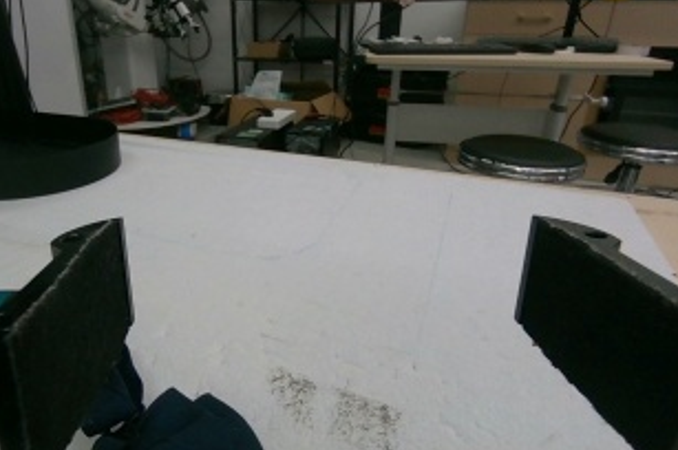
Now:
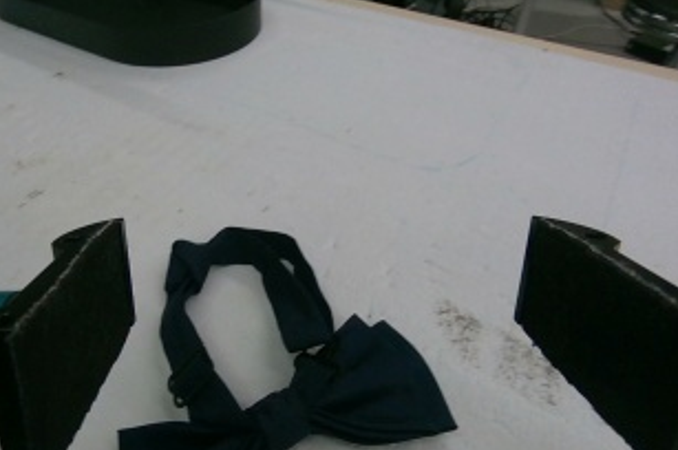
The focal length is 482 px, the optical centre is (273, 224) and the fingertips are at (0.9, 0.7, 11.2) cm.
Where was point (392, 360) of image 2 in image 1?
[214, 431]
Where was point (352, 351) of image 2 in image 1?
[164, 426]
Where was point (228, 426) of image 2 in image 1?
out of view
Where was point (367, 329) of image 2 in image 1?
[189, 404]
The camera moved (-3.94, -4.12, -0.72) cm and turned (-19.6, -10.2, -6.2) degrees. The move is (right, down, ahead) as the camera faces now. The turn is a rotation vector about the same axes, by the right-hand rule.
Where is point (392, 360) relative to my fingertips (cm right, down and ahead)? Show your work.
In image 1: (214, 431)
Lens distortion: small
With the camera's turn undone = (214, 431) rotated by (19.6, 10.2, 6.2) degrees = (290, 251)
Shift in y = 251 - 360 = -109 px
Pixels from centre = 251 - 224 = 27 px
Depth = (focal length * move down - pixels from centre * move ahead) / shift = (482 * (-4.12) - 27 * (-0.72)) / (-109) = (-1985.84 - (-19.44)) / (-109) = -1966.4 / (-109) = 18.0 cm
Right of the camera = (x - centre x) * depth / focal length = (392 - 273) * 18.0 / 482 = 4.4 cm
Down from the camera = (y - centre y) * depth / focal length = (360 - 224) * 18.0 / 482 = 5.1 cm
From the fingertips = (right, down, depth) - fingertips = (4.4, 5.1, 18.0) - (0.9, 0.7, 11.2) = (3.5, 4.4, 6.8) cm
Between the fingers? no
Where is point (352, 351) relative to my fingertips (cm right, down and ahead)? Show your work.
In image 1: (164, 426)
Lens distortion: small
With the camera's turn undone = (164, 426) rotated by (19.6, 10.2, 6.2) degrees = (246, 241)
Shift in y = 241 - 351 = -110 px
Pixels from centre = 241 - 224 = 17 px
Depth = (focal length * move down - pixels from centre * move ahead) / shift = (482 * (-4.12) - 17 * (-0.72)) / (-110) = (-1985.84 - (-12.24)) / (-110) = -1973.6 / (-110) = 17.9 cm
Right of the camera = (x - centre x) * depth / focal length = (352 - 273) * 17.9 / 482 = 2.9 cm
Down from the camera = (y - centre y) * depth / focal length = (351 - 224) * 17.9 / 482 = 4.7 cm
From the fingertips = (right, down, depth) - fingertips = (2.9, 4.7, 17.9) - (0.9, 0.7, 11.2) = (2.0, 4.0, 6.7) cm
Between the fingers? no
